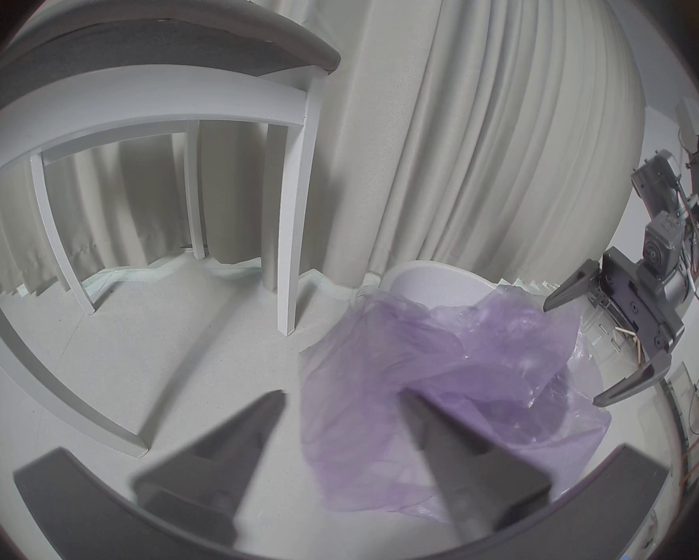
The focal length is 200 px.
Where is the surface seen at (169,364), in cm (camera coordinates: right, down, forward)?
(-32.2, 14.9, 27.0)

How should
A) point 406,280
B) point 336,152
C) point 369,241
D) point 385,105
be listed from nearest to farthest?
point 406,280 < point 385,105 < point 336,152 < point 369,241

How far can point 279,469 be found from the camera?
0.666 feet

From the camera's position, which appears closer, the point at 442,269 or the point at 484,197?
the point at 442,269

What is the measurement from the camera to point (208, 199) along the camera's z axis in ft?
1.306

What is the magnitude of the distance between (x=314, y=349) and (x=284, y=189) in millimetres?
282

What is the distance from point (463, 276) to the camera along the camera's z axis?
26.9 cm

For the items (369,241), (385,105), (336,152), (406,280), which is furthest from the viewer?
(369,241)

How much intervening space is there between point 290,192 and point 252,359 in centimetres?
28.5

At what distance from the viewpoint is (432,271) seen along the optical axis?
271mm

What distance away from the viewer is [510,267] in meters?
0.771

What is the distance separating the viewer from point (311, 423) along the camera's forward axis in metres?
0.260

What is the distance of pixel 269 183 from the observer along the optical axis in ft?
1.085

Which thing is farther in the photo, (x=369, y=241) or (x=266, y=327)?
(x=369, y=241)

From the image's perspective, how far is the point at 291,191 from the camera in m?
0.241

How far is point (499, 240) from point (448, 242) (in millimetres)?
381

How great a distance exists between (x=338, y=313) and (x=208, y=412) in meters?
0.332

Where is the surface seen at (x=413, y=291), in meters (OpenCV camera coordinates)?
(0.088, 0.016, 0.277)

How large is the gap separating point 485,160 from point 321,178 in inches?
15.18

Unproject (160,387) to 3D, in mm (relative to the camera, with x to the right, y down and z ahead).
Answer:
(-316, 178, 234)

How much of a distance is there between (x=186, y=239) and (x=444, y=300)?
0.659 m

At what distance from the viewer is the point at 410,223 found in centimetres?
47.8

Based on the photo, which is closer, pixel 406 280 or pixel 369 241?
pixel 406 280
